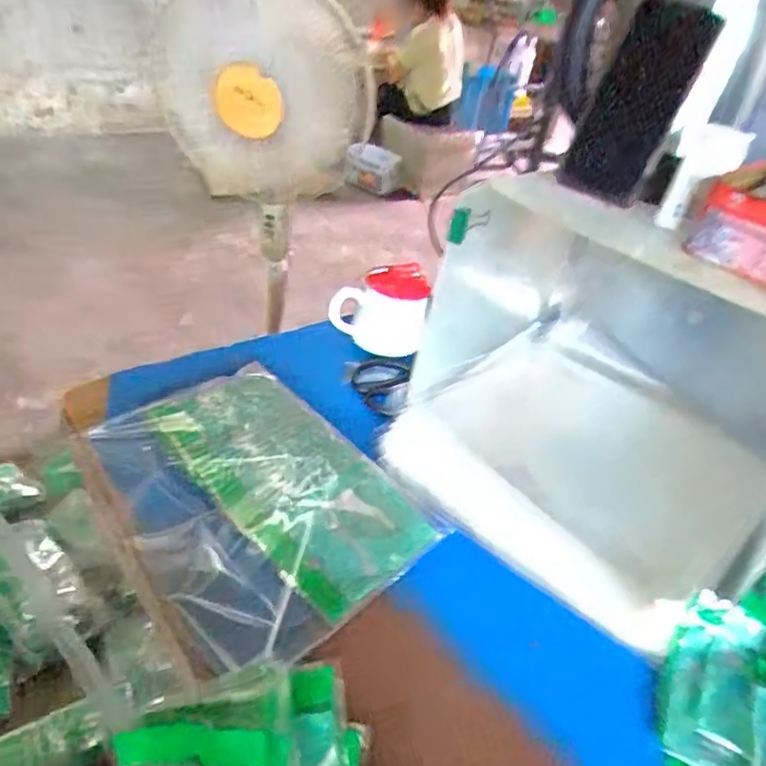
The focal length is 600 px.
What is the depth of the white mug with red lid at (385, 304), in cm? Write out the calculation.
Edge pixels: (328, 307), (428, 307)
Actual span: about 12.4 cm
Span in pixels = 428 - 328 = 100 px
Depth = focal length * actual span / span in pixels = 600 * 12.4 / 100 = 74.4 cm
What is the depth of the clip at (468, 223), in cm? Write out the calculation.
Edge pixels: (449, 222), (489, 222)
Actual span: about 3.5 cm
Span in pixels = 489 - 449 = 40 px
Depth = focal length * actual span / span in pixels = 600 * 3.5 / 40 = 52.5 cm
